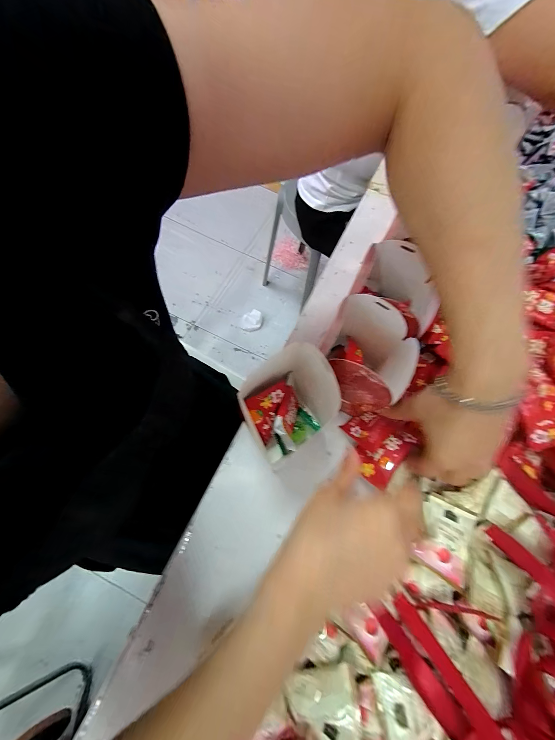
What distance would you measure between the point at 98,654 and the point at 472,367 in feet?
3.91

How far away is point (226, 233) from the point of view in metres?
1.32

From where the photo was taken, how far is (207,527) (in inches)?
11.38

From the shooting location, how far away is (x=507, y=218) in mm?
155

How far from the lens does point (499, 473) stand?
0.27 m

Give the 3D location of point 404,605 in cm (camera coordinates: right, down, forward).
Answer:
(11.6, 21.5, 24.3)

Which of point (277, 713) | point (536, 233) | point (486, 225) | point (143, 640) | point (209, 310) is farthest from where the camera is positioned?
point (209, 310)

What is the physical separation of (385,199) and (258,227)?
3.207ft

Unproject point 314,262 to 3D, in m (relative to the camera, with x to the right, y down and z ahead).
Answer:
(0.116, -0.335, 0.831)

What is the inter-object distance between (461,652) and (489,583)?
0.201 ft

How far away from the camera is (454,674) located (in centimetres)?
20.1

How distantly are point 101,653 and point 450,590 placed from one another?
3.414ft

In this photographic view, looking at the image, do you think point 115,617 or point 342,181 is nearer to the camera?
point 342,181

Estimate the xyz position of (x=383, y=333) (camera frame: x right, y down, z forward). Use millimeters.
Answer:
(111, -38, 278)

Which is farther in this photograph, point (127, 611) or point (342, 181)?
point (127, 611)

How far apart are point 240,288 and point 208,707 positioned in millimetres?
1249

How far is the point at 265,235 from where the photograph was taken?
1.31m

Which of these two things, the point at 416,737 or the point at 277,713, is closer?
the point at 416,737

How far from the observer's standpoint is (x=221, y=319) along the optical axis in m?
1.19

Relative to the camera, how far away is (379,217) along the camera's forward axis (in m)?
0.45

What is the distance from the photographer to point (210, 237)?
1324 millimetres

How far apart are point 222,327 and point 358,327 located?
3.134ft

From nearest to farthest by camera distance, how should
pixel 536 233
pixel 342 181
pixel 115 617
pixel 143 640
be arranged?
pixel 143 640 → pixel 536 233 → pixel 342 181 → pixel 115 617
